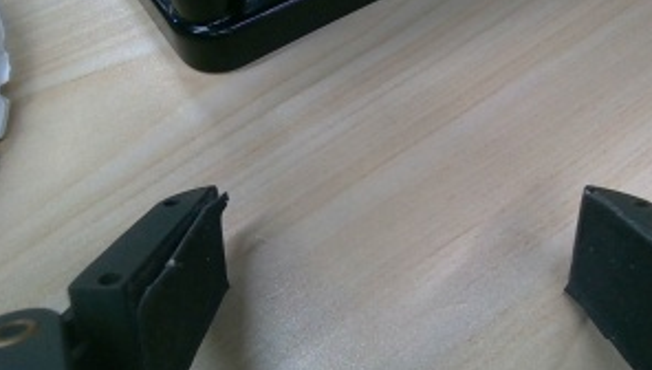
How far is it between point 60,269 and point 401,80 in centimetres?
9.6

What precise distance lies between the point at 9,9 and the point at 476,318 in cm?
16.1

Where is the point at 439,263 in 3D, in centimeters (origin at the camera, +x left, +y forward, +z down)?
(-2.5, 10.5, 1.7)

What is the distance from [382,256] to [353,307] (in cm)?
1.3

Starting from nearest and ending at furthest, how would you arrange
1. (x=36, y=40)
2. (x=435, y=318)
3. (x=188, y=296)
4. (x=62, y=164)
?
(x=188, y=296), (x=435, y=318), (x=62, y=164), (x=36, y=40)

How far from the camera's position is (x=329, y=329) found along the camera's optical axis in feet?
0.327

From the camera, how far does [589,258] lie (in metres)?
0.082

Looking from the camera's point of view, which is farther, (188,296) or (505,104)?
(505,104)

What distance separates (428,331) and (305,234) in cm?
3.4

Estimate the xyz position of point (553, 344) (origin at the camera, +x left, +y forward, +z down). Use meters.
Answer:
(-0.047, 0.096, 0.033)

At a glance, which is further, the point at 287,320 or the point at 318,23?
the point at 318,23

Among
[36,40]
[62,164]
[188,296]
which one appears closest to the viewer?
[188,296]

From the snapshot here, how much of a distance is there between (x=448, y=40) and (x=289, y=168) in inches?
2.42

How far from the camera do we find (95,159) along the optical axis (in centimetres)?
12.3

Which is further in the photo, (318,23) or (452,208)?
(318,23)

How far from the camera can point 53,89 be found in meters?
0.135

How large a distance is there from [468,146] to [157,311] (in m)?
0.084

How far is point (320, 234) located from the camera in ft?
0.361

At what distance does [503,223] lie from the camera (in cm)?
10.9

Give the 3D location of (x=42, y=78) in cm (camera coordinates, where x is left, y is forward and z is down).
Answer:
(7.9, 13.7, -3.0)

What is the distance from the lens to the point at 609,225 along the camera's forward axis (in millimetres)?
75

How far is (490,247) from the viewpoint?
0.349ft

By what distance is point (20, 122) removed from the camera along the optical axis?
13.0cm
